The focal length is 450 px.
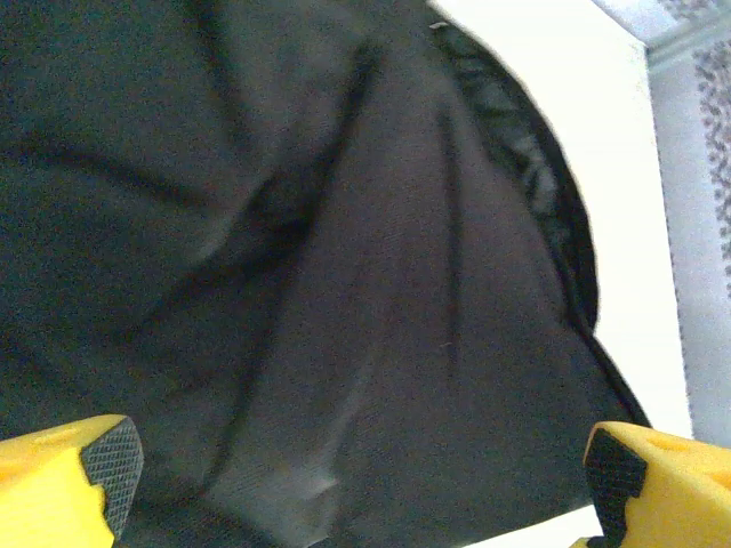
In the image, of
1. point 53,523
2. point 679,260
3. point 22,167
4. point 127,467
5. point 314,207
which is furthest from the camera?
point 679,260

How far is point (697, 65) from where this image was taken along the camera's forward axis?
72.1cm

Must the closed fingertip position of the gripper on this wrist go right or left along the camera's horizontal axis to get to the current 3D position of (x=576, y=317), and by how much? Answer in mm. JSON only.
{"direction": "right", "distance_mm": 142}

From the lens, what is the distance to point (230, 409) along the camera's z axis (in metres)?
0.14

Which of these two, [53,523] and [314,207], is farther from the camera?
[314,207]

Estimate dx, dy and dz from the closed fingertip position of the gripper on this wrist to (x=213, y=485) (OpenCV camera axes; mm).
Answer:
(-46, 31, 45)

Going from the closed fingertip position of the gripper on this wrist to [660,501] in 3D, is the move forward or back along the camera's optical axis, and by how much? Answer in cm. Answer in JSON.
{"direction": "back", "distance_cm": 2.2}

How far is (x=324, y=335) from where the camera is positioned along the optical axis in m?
0.17

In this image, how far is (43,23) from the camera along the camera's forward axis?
0.437ft

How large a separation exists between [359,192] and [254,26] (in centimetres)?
7.4

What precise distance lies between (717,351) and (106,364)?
813 millimetres

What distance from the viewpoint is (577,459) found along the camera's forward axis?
0.790 ft

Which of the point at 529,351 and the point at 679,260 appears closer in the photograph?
the point at 529,351

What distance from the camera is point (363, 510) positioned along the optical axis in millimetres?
177

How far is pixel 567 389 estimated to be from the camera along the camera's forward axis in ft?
0.83

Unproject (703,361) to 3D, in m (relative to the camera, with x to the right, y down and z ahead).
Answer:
(0.525, 0.127, 0.675)

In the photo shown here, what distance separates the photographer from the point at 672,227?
2.384 feet

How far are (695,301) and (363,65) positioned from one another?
730mm

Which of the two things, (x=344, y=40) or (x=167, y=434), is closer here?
(x=167, y=434)

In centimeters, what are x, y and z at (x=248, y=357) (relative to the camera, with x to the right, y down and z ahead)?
(-3.7, 2.7, 15.4)

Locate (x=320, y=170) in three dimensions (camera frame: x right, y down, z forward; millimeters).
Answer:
(-15, -43, 181)

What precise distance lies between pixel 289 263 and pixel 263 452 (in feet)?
0.22

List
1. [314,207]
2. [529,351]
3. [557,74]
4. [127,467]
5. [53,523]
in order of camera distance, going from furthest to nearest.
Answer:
[557,74] → [529,351] → [314,207] → [127,467] → [53,523]

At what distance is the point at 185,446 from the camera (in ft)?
0.44

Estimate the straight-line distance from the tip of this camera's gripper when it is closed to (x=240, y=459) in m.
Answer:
0.07

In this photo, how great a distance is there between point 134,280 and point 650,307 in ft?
2.11

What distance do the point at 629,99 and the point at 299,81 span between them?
0.66m
